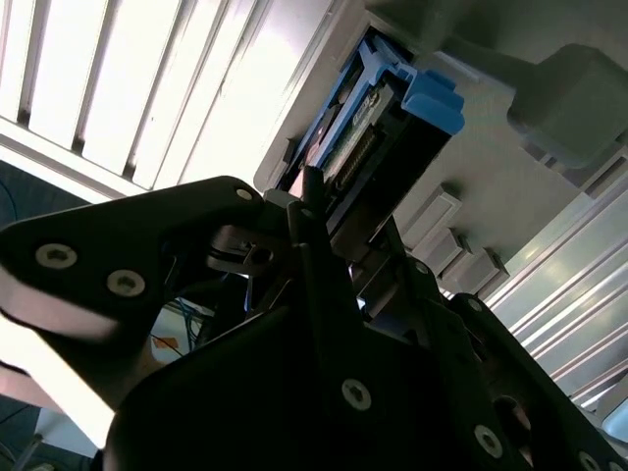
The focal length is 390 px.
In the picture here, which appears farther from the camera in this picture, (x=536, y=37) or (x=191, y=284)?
(x=536, y=37)

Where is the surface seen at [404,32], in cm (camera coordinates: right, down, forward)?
(5.3, -11.7, 22.5)

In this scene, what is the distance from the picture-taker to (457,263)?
0.939 feet

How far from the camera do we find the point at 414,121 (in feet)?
0.384

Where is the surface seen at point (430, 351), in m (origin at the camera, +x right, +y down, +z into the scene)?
(0.026, 0.027, 0.087)

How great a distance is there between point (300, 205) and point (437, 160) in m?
0.175

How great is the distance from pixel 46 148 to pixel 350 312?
303 millimetres

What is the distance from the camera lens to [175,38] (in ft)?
0.804

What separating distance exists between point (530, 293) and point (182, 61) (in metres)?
0.329

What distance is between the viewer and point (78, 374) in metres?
0.064

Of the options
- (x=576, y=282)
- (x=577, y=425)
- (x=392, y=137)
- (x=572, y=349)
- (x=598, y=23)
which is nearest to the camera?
(x=577, y=425)

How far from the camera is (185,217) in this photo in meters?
0.094

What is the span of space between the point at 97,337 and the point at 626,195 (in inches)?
13.59

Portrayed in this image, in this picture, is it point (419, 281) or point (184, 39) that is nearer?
point (419, 281)

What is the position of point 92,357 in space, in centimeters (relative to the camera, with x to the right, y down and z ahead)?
(-3.9, 2.2, 6.8)

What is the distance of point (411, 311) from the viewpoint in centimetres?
10.7

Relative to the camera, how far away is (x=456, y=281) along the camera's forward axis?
307 millimetres

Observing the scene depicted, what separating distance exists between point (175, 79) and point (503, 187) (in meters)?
0.239

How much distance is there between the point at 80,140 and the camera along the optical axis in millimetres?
286

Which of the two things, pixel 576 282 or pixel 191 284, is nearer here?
pixel 191 284

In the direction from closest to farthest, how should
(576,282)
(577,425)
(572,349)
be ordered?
(577,425) < (576,282) < (572,349)

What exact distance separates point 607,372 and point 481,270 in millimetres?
210

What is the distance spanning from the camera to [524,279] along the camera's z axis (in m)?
0.325
